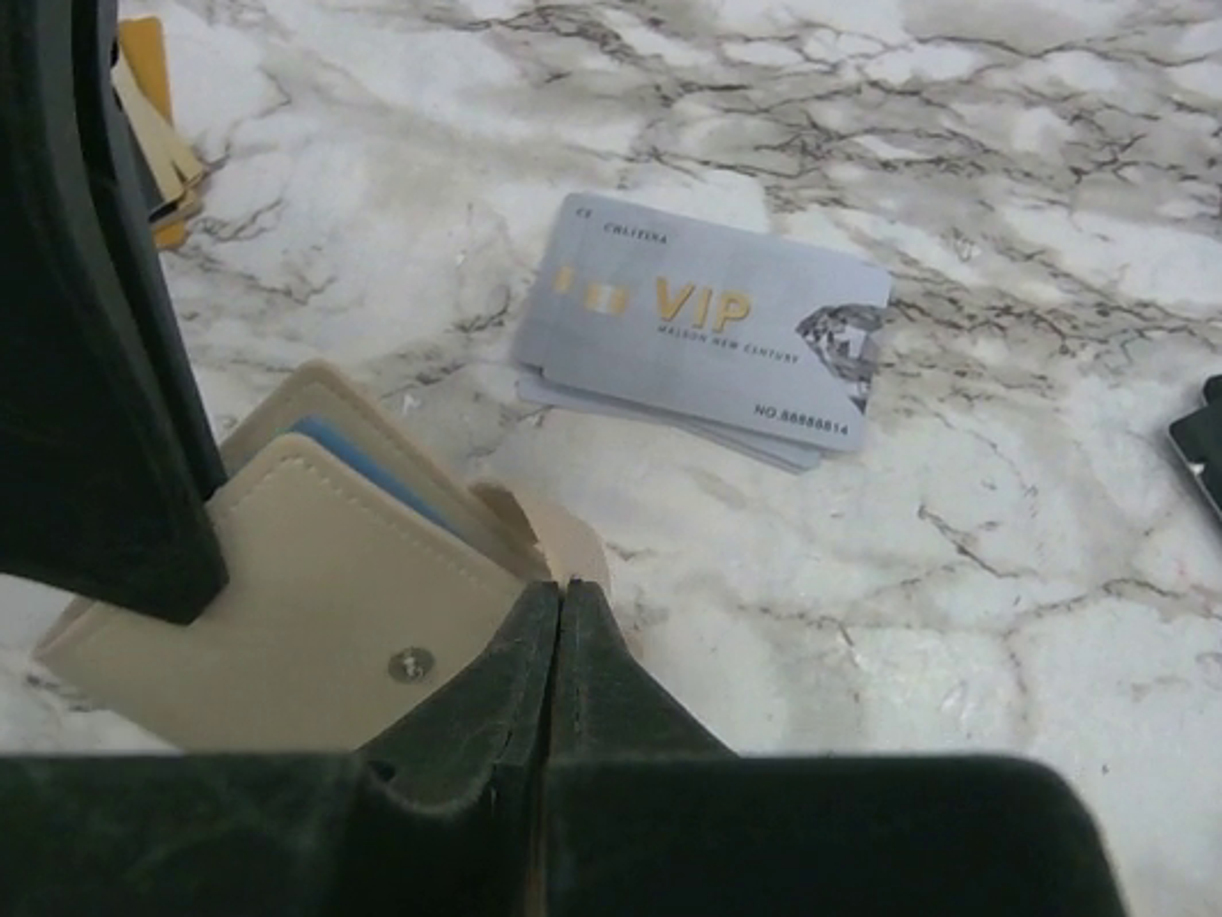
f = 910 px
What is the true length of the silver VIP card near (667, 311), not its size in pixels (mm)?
95
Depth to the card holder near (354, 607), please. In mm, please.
160
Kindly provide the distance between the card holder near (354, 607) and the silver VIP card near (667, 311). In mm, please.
127
